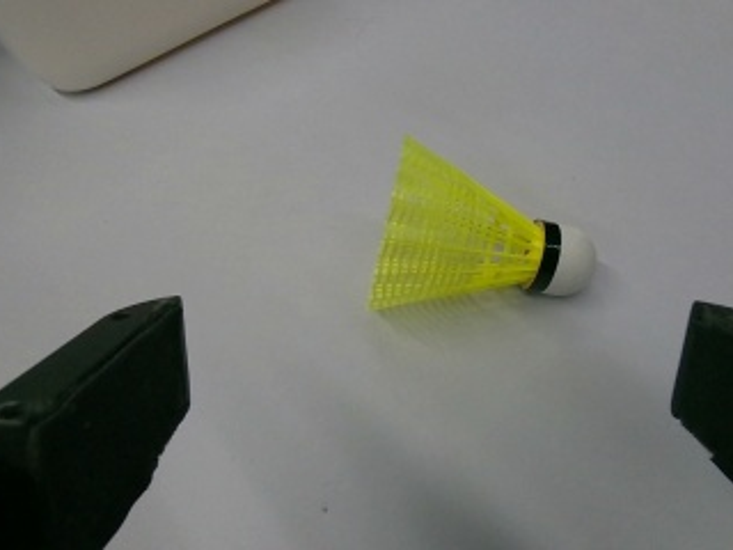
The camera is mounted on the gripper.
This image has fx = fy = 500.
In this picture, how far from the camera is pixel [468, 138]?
25.3 cm.

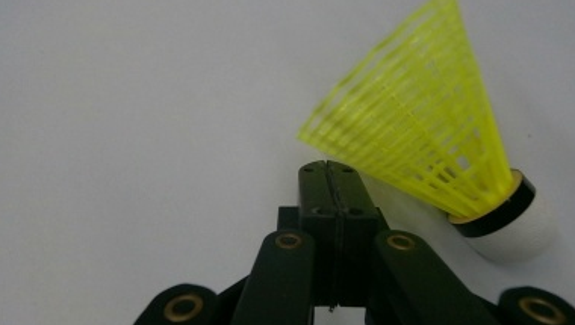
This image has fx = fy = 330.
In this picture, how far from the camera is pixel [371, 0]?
16.0 cm.

